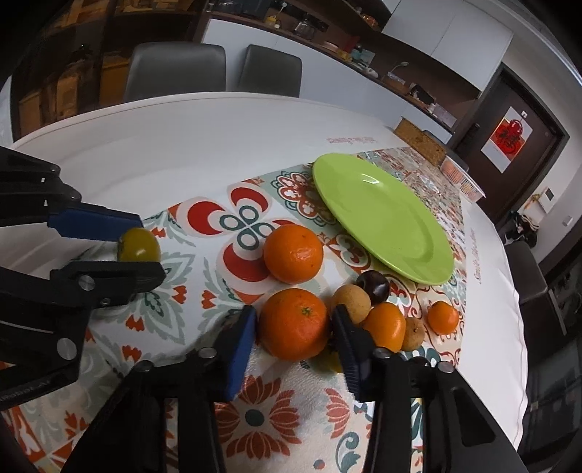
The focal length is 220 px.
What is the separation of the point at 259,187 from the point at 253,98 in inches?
14.13

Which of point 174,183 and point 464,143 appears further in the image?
point 464,143

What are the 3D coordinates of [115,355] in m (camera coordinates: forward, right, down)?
(0.082, -0.097, 0.057)

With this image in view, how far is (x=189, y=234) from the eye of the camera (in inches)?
5.88

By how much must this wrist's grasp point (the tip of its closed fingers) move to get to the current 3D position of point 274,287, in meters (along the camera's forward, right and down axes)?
(0.021, -0.015, -0.012)

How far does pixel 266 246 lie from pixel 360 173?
225mm

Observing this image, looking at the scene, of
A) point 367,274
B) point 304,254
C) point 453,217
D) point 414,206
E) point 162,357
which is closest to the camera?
point 162,357

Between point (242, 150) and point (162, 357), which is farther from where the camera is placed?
point (242, 150)

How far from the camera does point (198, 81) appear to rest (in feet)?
1.880

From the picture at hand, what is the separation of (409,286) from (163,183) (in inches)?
10.14

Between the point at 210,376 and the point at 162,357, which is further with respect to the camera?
the point at 162,357

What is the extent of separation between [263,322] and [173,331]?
5.2 cm

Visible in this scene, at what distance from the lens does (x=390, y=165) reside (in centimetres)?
45.1

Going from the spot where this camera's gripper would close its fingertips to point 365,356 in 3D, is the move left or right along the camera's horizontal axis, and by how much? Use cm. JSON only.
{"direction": "right", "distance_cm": 2.5}

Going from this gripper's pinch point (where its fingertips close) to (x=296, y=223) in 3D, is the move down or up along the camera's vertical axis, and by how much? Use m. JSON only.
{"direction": "up", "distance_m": 0.060}

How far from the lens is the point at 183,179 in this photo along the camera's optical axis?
7.13 inches

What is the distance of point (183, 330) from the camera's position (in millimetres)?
109

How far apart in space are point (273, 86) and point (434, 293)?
3.625 ft

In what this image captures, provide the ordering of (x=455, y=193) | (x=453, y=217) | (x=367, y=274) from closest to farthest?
(x=367, y=274) < (x=453, y=217) < (x=455, y=193)

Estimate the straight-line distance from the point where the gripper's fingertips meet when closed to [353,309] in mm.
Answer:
38

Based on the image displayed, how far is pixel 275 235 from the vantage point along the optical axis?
14.2 centimetres

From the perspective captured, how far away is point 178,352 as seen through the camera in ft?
0.329

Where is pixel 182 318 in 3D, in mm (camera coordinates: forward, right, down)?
(113, -64, 39)

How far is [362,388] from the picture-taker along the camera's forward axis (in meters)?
0.063

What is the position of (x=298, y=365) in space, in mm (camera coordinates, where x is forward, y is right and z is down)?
(122, 2, 68)

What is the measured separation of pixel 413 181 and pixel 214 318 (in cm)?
51.0

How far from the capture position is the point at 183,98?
30.7 centimetres
